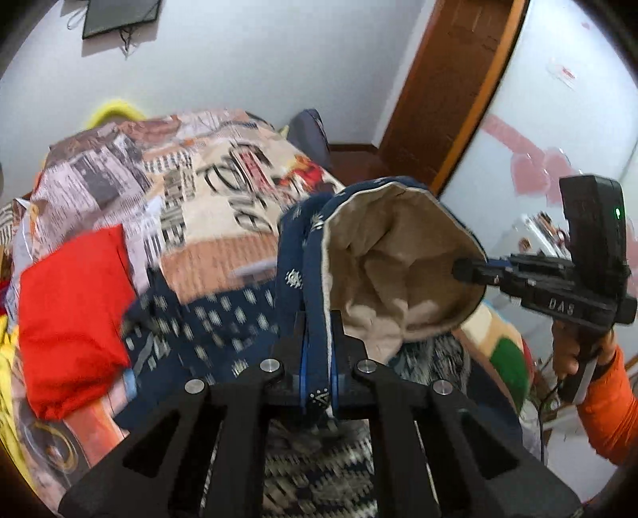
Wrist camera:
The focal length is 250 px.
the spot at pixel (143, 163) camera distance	0.441 m
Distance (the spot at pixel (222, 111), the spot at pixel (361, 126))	1.598 m
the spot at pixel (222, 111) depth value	0.614 m
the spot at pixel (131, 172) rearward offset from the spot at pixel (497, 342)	0.071 m
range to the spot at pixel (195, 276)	0.287 m
